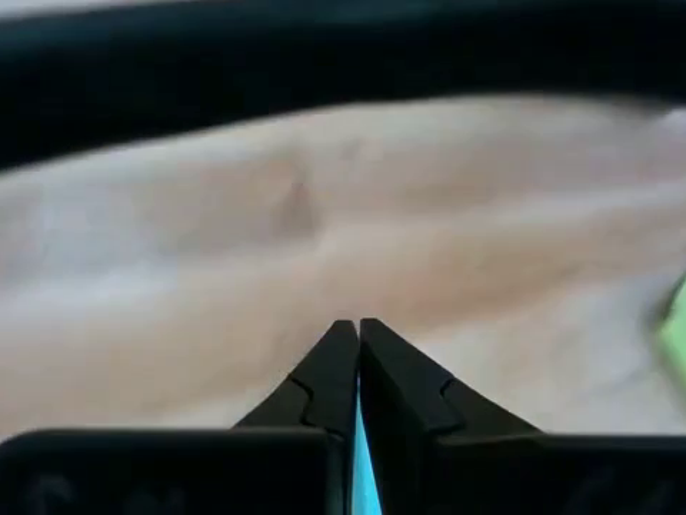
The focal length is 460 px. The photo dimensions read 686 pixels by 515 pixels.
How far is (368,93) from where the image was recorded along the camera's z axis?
0.202 m

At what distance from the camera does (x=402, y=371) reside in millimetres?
78

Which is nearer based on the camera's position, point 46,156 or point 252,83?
point 46,156

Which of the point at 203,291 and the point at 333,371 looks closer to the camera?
the point at 333,371

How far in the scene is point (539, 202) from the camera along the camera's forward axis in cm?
23.5

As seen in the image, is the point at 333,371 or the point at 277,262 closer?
the point at 333,371

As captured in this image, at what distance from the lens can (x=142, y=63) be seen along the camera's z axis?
0.156 metres

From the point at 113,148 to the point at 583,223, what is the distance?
0.737ft

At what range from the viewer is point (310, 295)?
165mm

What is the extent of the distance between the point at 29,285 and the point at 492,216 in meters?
0.184

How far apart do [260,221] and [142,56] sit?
0.070m

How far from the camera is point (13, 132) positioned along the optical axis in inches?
5.22

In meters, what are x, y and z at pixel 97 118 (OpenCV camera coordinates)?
(-0.079, -0.045, 0.145)

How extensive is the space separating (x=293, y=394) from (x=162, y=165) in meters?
0.111

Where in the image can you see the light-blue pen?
(360, 457)

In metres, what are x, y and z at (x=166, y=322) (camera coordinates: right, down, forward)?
(-0.055, 0.020, 0.140)

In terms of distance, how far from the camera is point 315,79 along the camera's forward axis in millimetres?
189

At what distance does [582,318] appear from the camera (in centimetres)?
22.9
